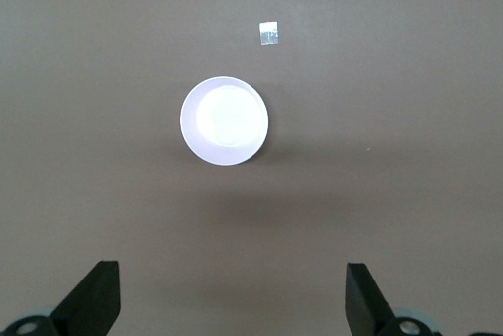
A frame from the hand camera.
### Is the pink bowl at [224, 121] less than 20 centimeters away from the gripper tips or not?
no

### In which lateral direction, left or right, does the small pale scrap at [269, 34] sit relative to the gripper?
I'd say right.

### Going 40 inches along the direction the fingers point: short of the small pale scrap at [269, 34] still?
no

